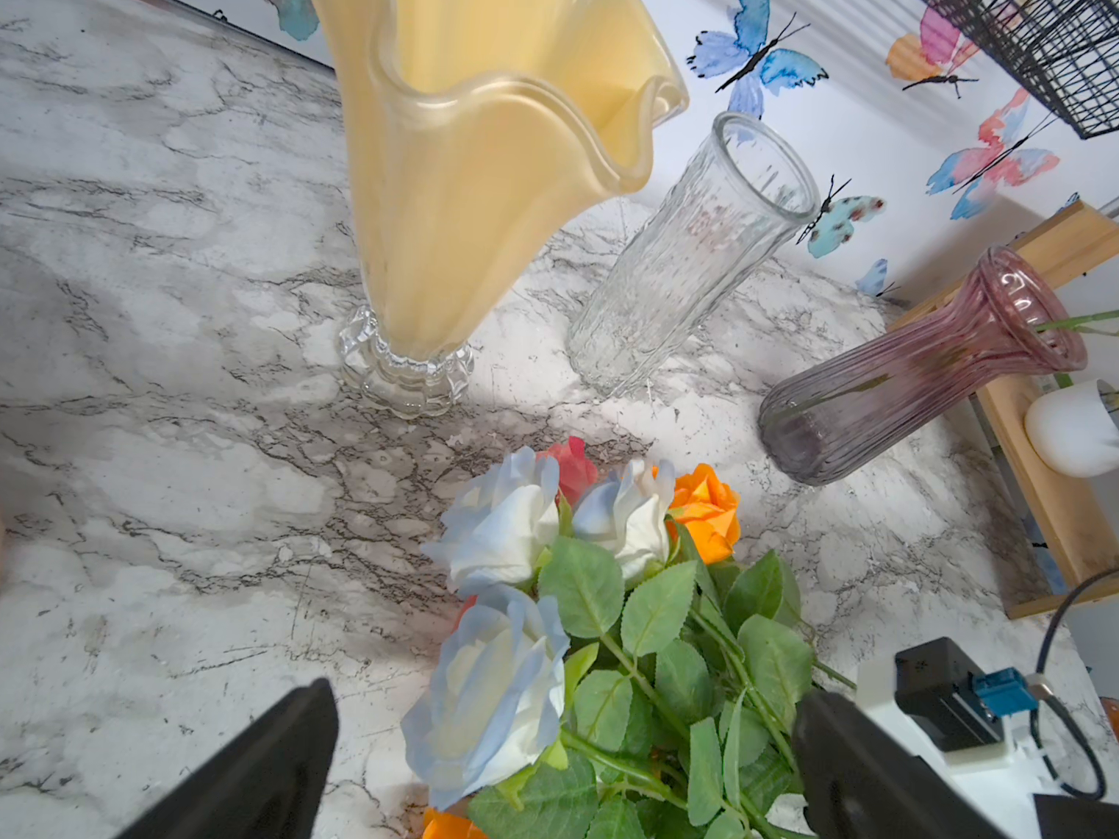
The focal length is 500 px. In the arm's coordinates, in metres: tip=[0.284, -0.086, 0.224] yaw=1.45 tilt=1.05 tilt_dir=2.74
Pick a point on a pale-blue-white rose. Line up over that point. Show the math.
Pale-blue-white rose: at (479, 726)
Where the gripper would land: (436, 723)
Error right in the picture ≈ 0.013 m
Error up in the picture ≈ -0.001 m
Picture right, in the arm's axes = (cos(yaw), sin(yaw)) = (cos(1.45), sin(1.45)) = (0.121, 0.993)
Picture up, in the arm's axes = (-sin(yaw), cos(yaw)) = (-0.993, 0.121)
Move = error right × picture right + error up × picture up = 0.013 × (0.121, 0.993) + (-0.001) × (-0.993, 0.121) = (0.003, 0.013) m
Goal = tip + move = (0.284, -0.086) + (0.003, 0.013) = (0.287, -0.073) m
Length of the move = √(0.003² + 0.013²) = 0.013 m
Lined up before the move (within 0.02 m)? 0.013 < 0.02, so yes
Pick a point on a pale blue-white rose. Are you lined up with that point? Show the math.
Pale blue-white rose: at (622, 508)
Where the gripper would land: (436, 723)
Error right in the picture ≈ 0.073 m
Error up in the picture ≈ 0.081 m
Picture right, in the arm's axes = (cos(yaw), sin(yaw)) = (cos(1.45), sin(1.45)) = (0.121, 0.993)
Picture up, in the arm's axes = (-sin(yaw), cos(yaw)) = (-0.993, 0.121)
Move = error right × picture right + error up × picture up = 0.073 × (0.121, 0.993) + 0.081 × (-0.993, 0.121) = (-0.072, 0.082) m
Goal = tip + move = (0.284, -0.086) + (-0.072, 0.082) = (0.212, -0.004) m
Length of the move = √((-0.072)² + 0.082²) = 0.109 m
Lined up (within 0.02 m)? 0.109 ≥ 0.02, so no
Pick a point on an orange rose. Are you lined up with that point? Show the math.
Orange rose: at (705, 502)
Where the gripper would land: (436, 723)
Error right in the picture ≈ 0.147 m
Error up in the picture ≈ 0.107 m
Picture right, in the arm's axes = (cos(yaw), sin(yaw)) = (cos(1.45), sin(1.45)) = (0.121, 0.993)
Picture up, in the arm's axes = (-sin(yaw), cos(yaw)) = (-0.993, 0.121)
Move = error right × picture right + error up × picture up = 0.147 × (0.121, 0.993) + 0.107 × (-0.993, 0.121) = (-0.088, 0.159) m
Goal = tip + move = (0.284, -0.086) + (-0.088, 0.159) = (0.196, 0.073) m
Length of the move = √((-0.088)² + 0.159²) = 0.182 m
Lined up (within 0.02 m)? 0.182 ≥ 0.02, so no
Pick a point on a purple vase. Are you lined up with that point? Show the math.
Purple vase: at (842, 410)
Where the gripper would land: (436, 723)
Error right in the picture ≈ 0.314 m
Error up in the picture ≈ 0.213 m
Picture right, in the arm's axes = (cos(yaw), sin(yaw)) = (cos(1.45), sin(1.45)) = (0.121, 0.993)
Picture up, in the arm's axes = (-sin(yaw), cos(yaw)) = (-0.993, 0.121)
Move = error right × picture right + error up × picture up = 0.314 × (0.121, 0.993) + 0.213 × (-0.993, 0.121) = (-0.174, 0.338) m
Goal = tip + move = (0.284, -0.086) + (-0.174, 0.338) = (0.110, 0.252) m
Length of the move = √((-0.174)² + 0.338²) = 0.380 m
Lined up (within 0.02 m)? 0.380 ≥ 0.02, so no
